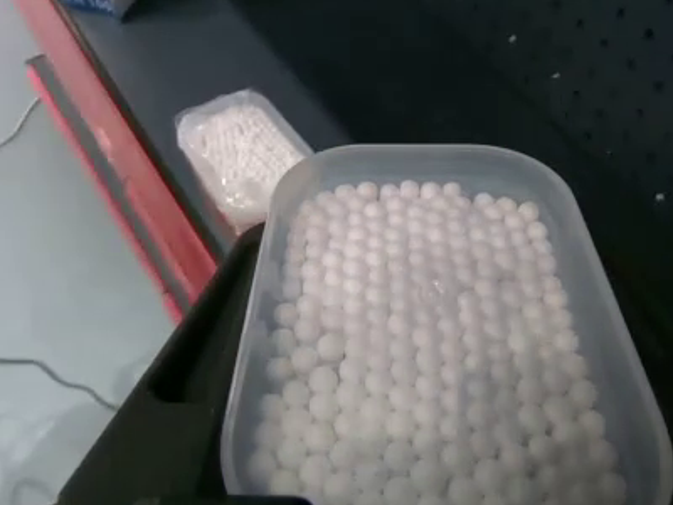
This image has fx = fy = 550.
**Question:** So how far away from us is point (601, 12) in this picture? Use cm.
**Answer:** 37.5 centimeters.

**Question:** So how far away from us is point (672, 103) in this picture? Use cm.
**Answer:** 35.8 centimeters.

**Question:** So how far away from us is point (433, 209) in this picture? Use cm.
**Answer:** 11.1 centimeters.

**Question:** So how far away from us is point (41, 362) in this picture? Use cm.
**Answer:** 128.1 centimeters.

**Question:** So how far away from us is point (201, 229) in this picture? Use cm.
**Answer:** 41.0 centimeters.

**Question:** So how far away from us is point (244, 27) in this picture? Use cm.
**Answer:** 52.2 centimeters.

